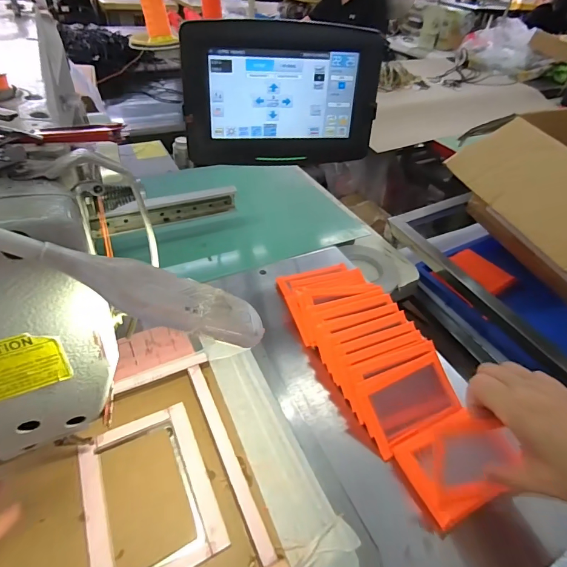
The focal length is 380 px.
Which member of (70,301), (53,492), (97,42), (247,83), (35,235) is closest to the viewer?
(35,235)

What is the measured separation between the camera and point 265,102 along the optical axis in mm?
375

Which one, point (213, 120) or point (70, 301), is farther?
point (213, 120)

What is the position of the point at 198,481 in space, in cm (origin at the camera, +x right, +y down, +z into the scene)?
(-7.1, 16.2, 33.0)

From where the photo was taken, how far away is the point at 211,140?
388mm

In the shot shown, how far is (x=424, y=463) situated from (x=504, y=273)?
1.744 ft

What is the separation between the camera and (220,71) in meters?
0.353

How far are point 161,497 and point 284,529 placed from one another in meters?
0.101

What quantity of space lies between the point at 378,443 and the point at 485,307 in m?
0.367

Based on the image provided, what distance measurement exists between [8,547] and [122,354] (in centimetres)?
16.3

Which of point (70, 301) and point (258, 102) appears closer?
point (70, 301)

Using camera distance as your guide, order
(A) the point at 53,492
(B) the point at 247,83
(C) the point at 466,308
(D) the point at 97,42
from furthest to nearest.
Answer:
(D) the point at 97,42
(C) the point at 466,308
(B) the point at 247,83
(A) the point at 53,492

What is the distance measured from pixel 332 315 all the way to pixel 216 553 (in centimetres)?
23.6

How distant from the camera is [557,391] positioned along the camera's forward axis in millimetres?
310

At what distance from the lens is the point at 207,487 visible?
1.076 feet

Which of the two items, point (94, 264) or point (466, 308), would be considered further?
point (466, 308)

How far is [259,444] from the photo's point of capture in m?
0.357

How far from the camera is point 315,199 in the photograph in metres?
0.647

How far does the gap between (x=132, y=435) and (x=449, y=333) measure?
59.0 cm

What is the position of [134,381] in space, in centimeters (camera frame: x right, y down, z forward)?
(-14.4, 9.2, 37.2)

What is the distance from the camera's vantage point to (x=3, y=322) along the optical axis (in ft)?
0.554

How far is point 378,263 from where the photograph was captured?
71.3 cm

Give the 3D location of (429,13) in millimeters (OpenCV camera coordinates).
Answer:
(773, -1441, 1882)
